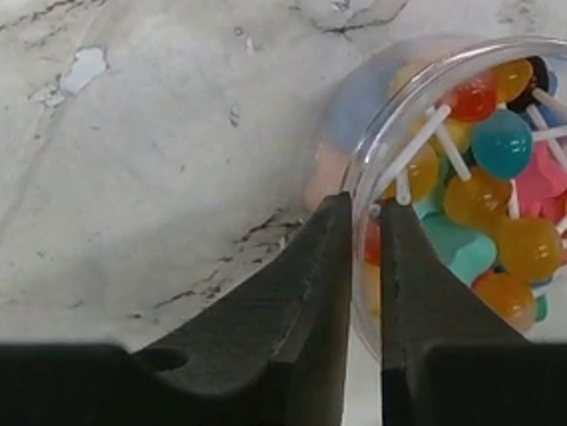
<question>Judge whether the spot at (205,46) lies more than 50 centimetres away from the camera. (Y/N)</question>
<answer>N.</answer>
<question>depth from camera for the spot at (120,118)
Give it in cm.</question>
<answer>20.1</answer>
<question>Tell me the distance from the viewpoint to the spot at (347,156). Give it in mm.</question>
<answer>209</answer>
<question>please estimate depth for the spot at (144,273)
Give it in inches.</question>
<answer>8.3</answer>
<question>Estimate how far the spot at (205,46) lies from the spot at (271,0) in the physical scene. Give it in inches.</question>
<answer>0.8</answer>
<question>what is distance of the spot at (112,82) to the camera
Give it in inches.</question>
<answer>7.8</answer>
